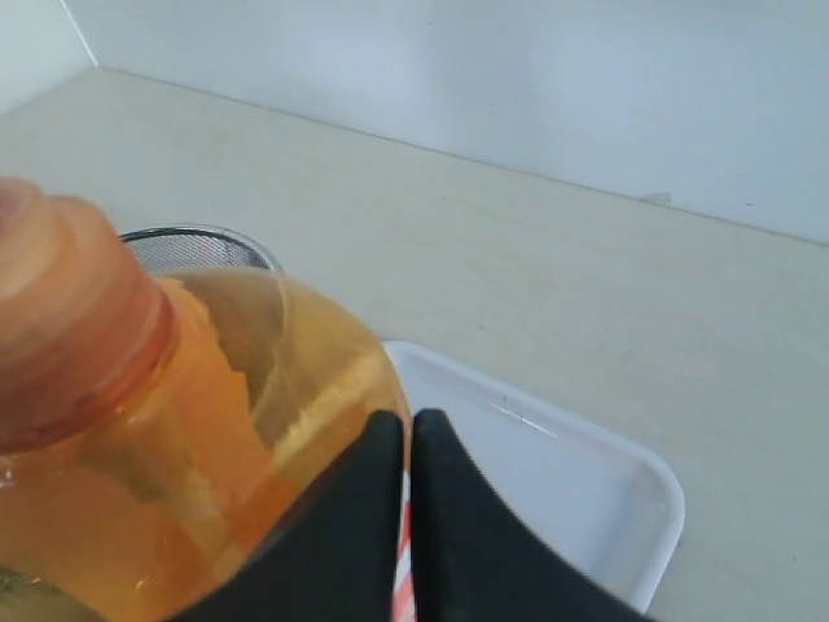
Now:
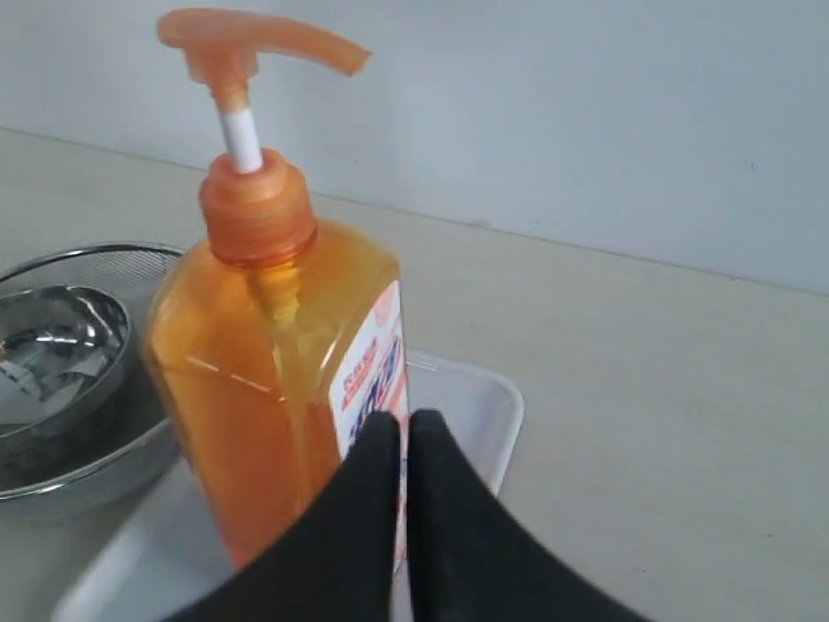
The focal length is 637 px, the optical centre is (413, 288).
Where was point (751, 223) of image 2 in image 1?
out of view
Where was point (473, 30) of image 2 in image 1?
out of view
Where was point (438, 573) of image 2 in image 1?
on the gripper
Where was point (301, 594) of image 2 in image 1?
on the gripper
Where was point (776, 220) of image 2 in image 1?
out of view
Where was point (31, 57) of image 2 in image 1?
out of view
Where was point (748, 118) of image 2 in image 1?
out of view
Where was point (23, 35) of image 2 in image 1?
out of view
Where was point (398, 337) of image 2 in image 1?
hidden
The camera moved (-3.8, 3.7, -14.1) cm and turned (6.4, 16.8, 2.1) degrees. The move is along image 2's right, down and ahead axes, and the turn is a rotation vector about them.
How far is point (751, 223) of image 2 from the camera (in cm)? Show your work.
Match in image 1: out of view, so can't triangulate
Estimated depth ≈ 51.0 cm
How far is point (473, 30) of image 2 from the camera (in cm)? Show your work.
Match in image 1: out of view, so can't triangulate
Estimated depth ≈ 49.5 cm
